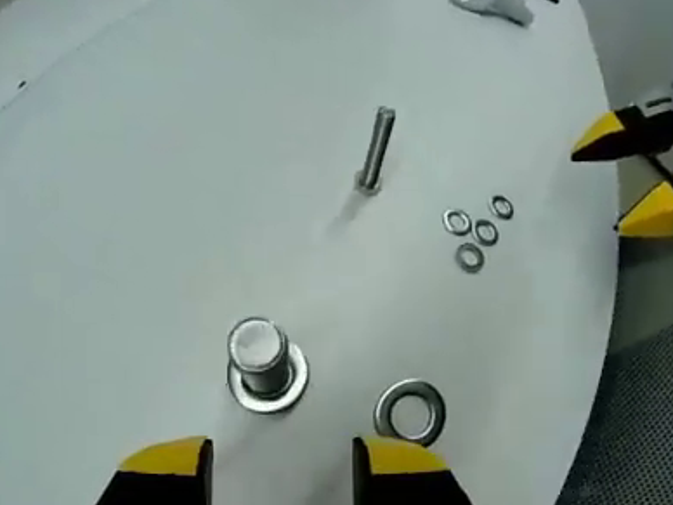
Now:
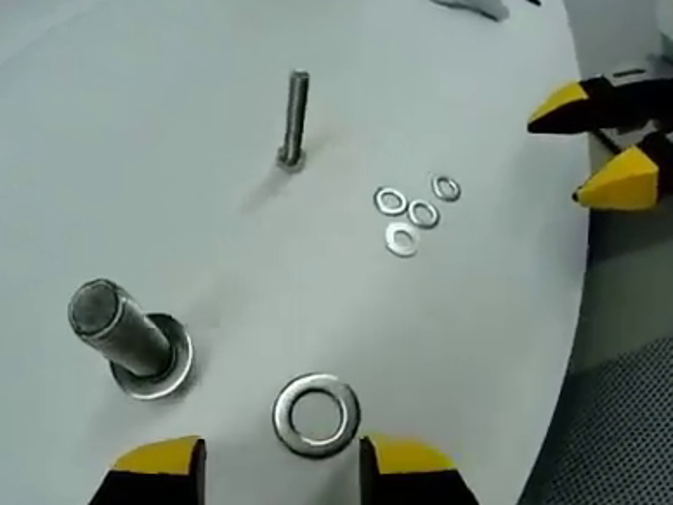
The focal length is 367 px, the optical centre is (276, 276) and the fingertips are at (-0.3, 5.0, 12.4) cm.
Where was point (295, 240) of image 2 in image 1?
[379, 260]
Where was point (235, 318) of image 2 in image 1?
[333, 334]
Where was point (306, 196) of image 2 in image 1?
[383, 218]
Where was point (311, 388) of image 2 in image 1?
[407, 391]
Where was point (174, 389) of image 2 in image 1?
[289, 403]
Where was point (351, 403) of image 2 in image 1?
[438, 404]
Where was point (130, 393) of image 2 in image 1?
[248, 407]
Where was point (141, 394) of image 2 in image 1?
[258, 408]
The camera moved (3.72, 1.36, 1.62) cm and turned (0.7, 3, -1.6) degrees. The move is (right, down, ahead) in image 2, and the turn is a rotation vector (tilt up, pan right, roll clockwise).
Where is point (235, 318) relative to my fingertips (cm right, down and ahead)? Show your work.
In image 1: (333, 334)
Lens distortion: small
With the camera's turn undone = (333, 334) rotated by (-0.7, -3, 1.6) degrees = (312, 340)
Shift in x = 312 − 235 = 77 px
Pixels from centre = 312 − 276 = 36 px
Depth = (focal length × move right − pixels from centre × move ahead) ÷ shift = (367 × 3.72 − 36 × 1.62) ÷ 77 = (1365.24 − 58.32) ÷ 77 = 1306.92 ÷ 77 = 17.0 cm
Right of the camera = (x − centre x) × depth ÷ focal length = (235 − 276) × 17.0 ÷ 367 = -1.9 cm
Down from the camera = (y − centre y) × depth ÷ focal length = (318 − 276) × 17.0 ÷ 367 = 1.9 cm
Offset = (right, down, depth) − fingertips = (-1.9, 1.9, 17.0) − (-0.3, 5.0, 12.4) = (-1.6, -3.1, 4.6) cm
Between the fingers? no
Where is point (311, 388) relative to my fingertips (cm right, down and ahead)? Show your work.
In image 1: (407, 391)
Lens distortion: too large to triangulate
Depth by eye ≈ 15.1 cm
Right of the camera = (x − centre x) × depth ÷ focal length = (311 − 276) × 15.1 ÷ 367 = 1.4 cm
Down from the camera = (y − centre y) × depth ÷ focal length = (388 − 276) × 15.1 ÷ 367 = 4.6 cm
Offset = (right, down, depth) − fingertips = (1.4, 4.6, 15.1) − (-0.3, 5.0, 12.4) = (1.7, -0.4, 2.7) cm
Between the fingers? no
